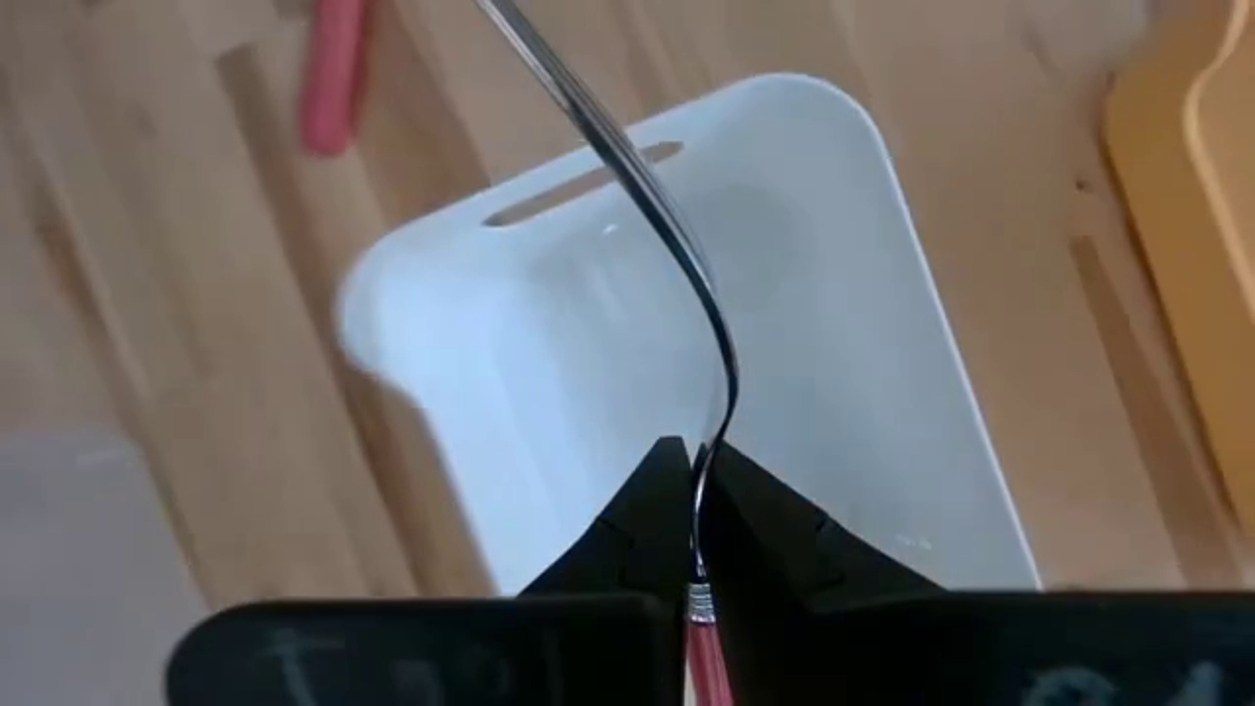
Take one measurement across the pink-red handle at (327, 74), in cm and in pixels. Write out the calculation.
Real size ~ 1.9 cm
Edge pixels: (306, 72), (357, 78)
Size in the image = sqrt((357 - 306)**2 + (78 - 72)**2) = 51 px
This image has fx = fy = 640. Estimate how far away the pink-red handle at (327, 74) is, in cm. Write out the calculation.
Distance = focal length * real size / size in the image = 640 * 1.9 / 51 = 23.8 cm
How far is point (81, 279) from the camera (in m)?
0.257
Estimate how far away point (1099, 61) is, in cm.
19.7
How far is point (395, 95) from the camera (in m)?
0.231
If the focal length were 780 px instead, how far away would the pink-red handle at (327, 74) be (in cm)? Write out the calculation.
Distance = focal length * real size / size in the image = 780 * 1.9 / 51 = 29.1 cm
